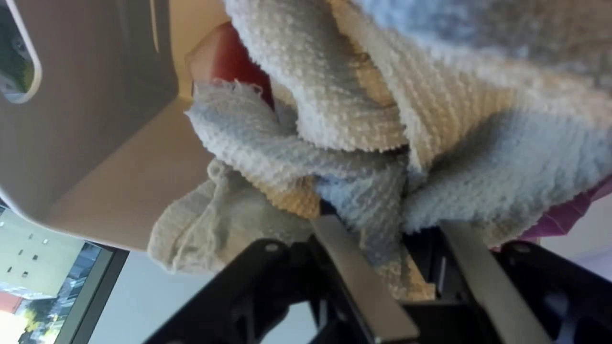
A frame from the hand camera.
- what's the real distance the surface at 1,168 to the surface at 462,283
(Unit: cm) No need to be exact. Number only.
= 26
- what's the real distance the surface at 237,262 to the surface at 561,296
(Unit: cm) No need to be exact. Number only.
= 10
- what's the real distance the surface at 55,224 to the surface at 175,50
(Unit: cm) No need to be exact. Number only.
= 16
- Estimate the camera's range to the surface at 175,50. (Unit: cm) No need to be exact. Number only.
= 30
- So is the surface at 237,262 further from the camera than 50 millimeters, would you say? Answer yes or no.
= Yes
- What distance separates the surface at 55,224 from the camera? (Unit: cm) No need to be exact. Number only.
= 25
